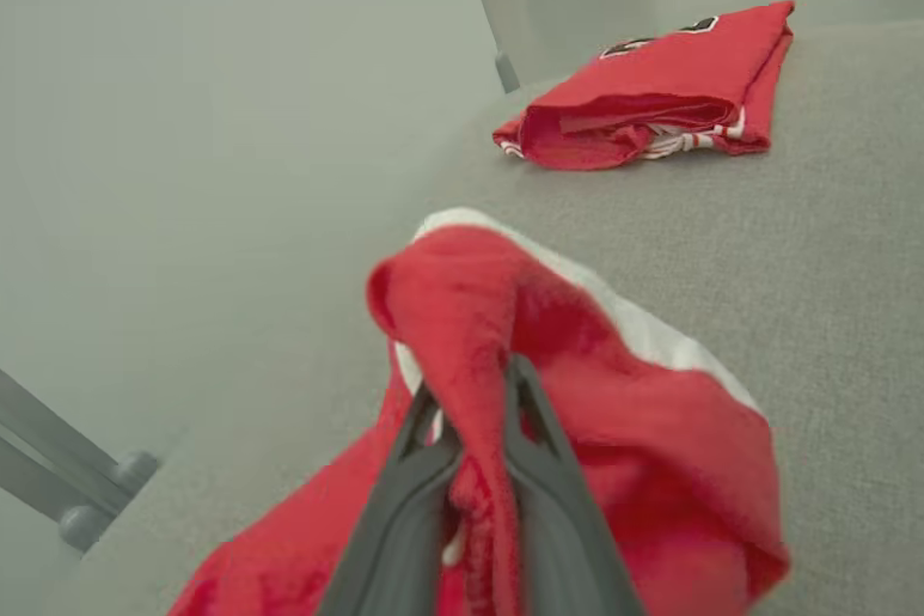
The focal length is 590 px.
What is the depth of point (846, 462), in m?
0.207
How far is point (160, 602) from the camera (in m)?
0.271
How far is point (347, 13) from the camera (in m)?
0.804
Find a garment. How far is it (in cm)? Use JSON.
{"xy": [672, 95], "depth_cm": 36.4}
